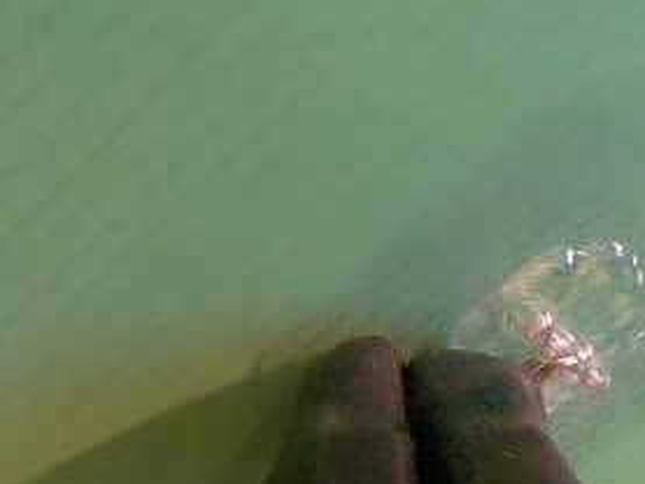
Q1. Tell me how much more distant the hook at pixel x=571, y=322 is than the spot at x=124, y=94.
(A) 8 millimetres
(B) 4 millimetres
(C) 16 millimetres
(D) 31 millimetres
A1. D

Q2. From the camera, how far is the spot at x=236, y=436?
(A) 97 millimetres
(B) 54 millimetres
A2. A

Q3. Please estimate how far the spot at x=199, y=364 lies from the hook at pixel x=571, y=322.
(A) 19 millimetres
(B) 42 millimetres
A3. B

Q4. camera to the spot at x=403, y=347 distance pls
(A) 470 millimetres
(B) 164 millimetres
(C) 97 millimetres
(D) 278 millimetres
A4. C

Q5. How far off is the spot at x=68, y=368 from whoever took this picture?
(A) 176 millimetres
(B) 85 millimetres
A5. B

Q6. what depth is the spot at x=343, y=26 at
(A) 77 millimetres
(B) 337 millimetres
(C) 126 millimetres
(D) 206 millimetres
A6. A

